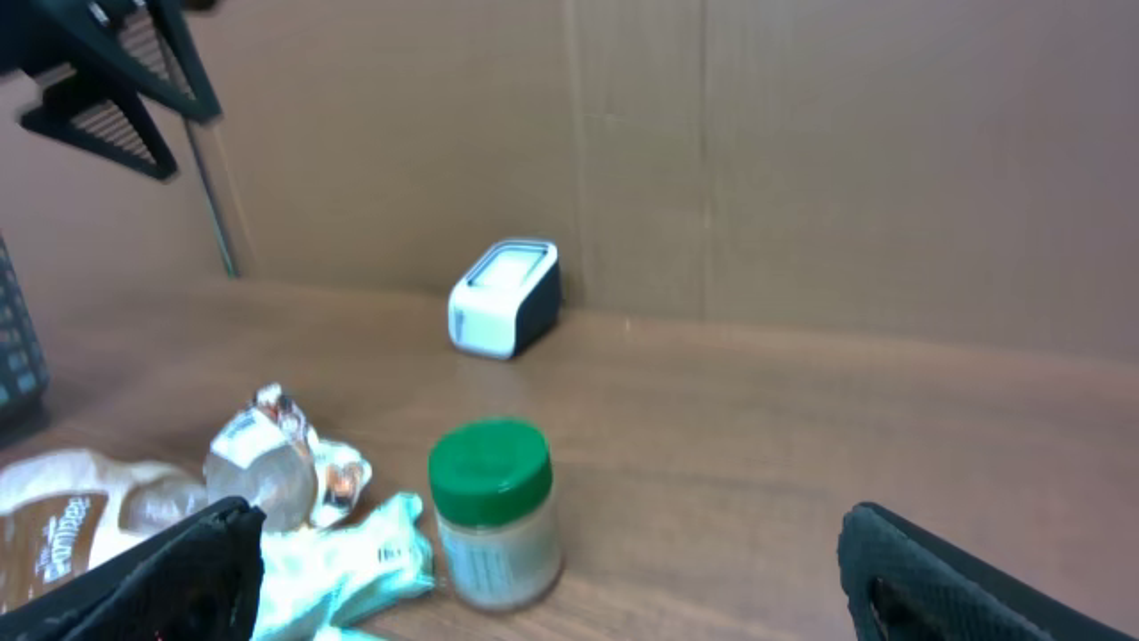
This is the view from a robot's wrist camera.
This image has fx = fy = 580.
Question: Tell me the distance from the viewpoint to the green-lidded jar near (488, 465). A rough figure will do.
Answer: 30 centimetres.

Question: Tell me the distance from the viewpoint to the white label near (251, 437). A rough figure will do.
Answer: 41 centimetres.

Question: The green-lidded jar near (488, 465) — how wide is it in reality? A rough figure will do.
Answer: 6 centimetres.

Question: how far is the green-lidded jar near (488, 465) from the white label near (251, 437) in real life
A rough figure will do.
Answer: 21 centimetres.

